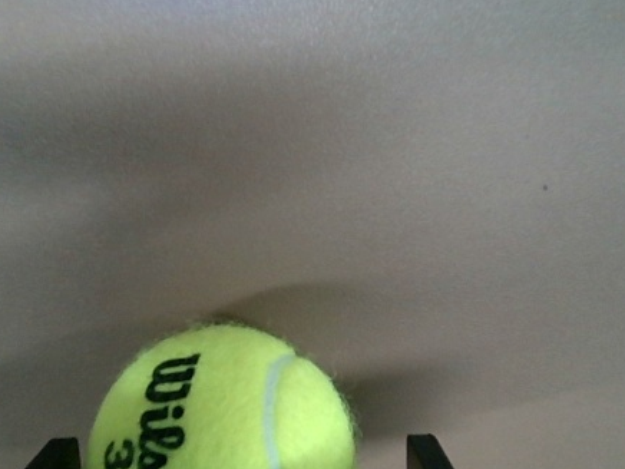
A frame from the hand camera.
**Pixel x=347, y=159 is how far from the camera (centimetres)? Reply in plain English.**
That's 14.9 cm.

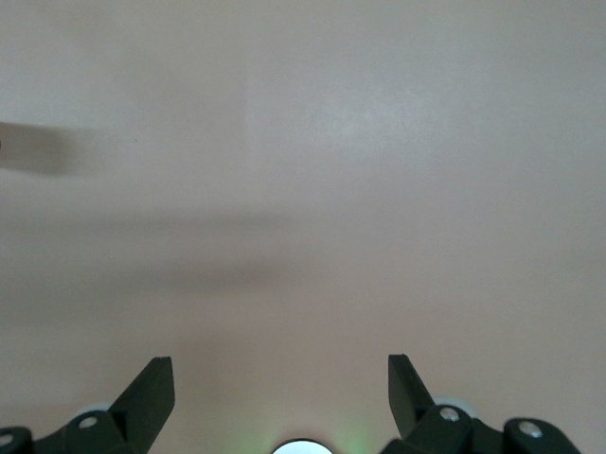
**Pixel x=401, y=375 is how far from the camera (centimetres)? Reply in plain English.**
That's 13.1 cm.

